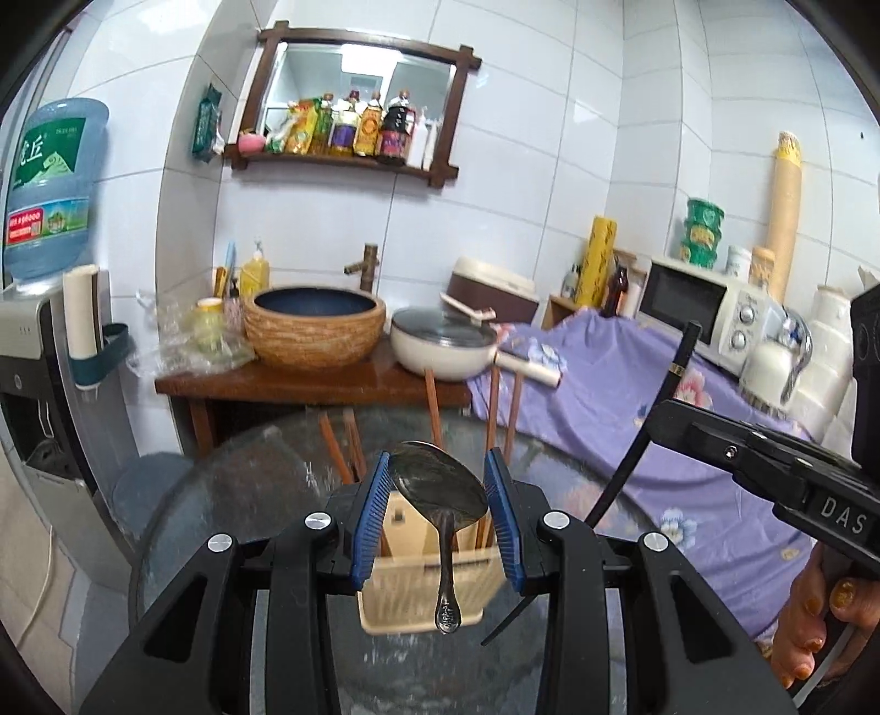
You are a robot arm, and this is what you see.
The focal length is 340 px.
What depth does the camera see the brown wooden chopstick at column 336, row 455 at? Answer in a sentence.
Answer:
The depth is 24 centimetres.
